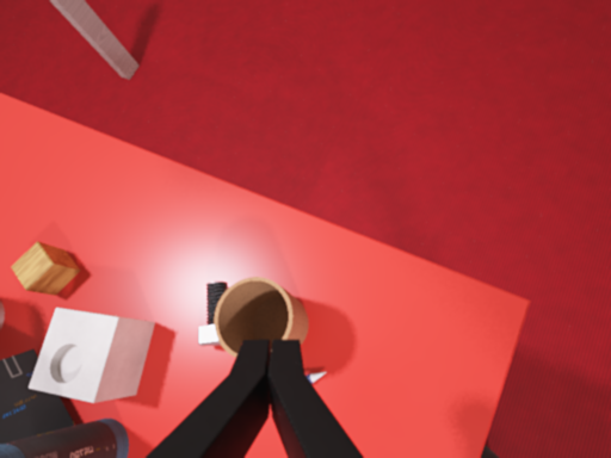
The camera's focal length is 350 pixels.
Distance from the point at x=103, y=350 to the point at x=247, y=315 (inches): 4.5
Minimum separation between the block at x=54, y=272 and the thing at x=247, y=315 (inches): 7.6
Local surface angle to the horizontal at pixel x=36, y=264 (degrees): 0
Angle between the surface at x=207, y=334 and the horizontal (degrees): 0
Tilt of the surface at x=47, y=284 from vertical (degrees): 0
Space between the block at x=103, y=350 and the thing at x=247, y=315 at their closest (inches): 3.7
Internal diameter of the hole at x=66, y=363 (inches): 1.2
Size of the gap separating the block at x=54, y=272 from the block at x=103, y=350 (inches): 2.1
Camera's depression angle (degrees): 68
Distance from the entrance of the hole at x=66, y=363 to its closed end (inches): 0.3
